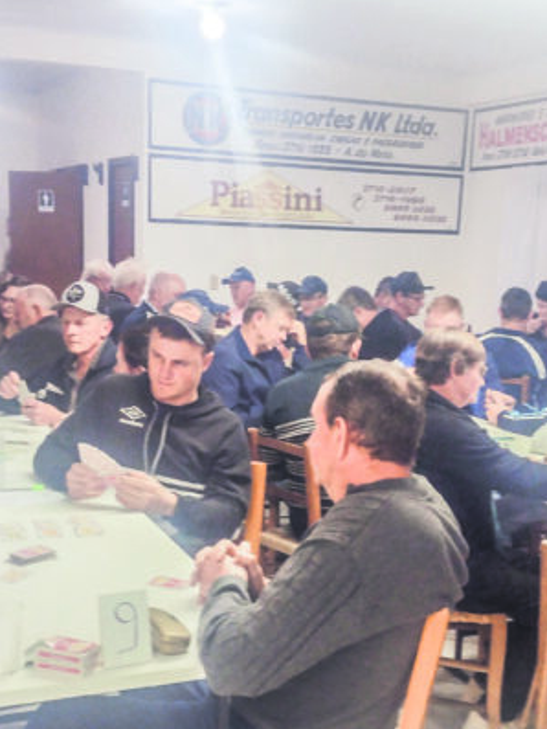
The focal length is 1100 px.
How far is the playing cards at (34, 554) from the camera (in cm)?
259.6
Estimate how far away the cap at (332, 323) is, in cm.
400.1
